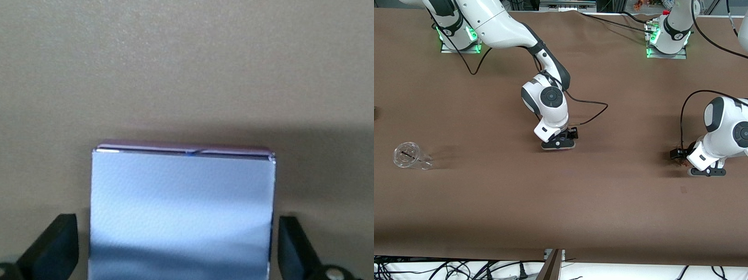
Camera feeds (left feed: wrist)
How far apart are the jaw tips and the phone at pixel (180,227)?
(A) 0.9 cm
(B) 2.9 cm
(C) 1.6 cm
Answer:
B
